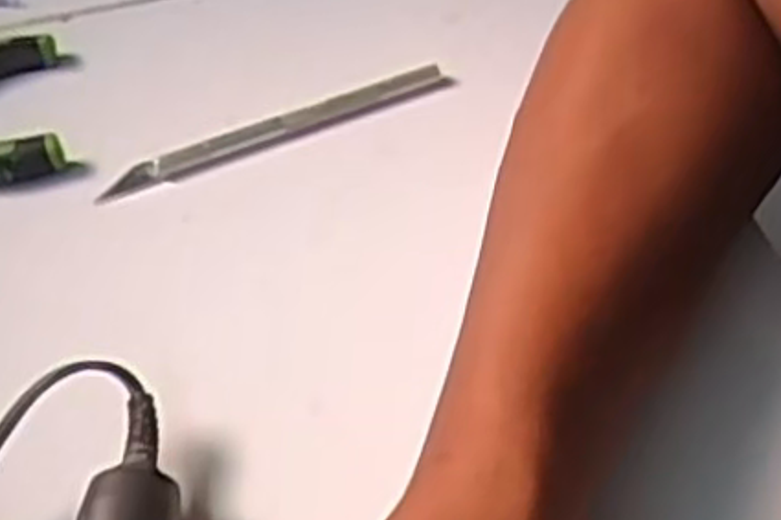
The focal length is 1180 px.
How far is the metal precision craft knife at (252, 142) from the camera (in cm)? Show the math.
Edge pixels: (101, 194), (444, 74)
True size across the view ≈ 14.5 cm
Apparent size = √((444 - 101)² + (194 - 74)²) = 363 px
Distance = focal length × true size / apparent size = 1180 × 14.5 / 363 = 47.1 cm
